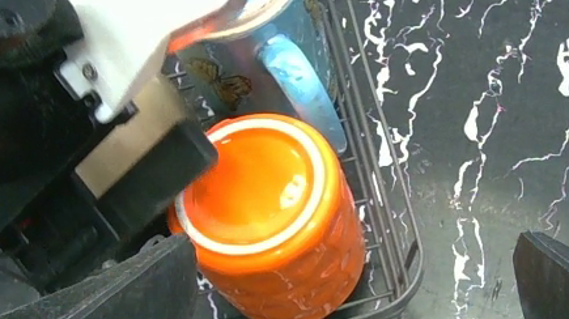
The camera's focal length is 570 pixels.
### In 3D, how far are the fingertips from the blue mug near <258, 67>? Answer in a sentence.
The Euclidean distance from the gripper fingertips to the blue mug near <258, 67> is 6.3 in.

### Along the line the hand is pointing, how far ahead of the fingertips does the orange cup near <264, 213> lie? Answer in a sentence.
Depth-wise, along the approach, the orange cup near <264, 213> lies in front of the fingers by 2.5 in.

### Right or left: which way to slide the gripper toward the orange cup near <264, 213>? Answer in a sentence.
The lateral correction needed for the orange cup near <264, 213> is to the left.

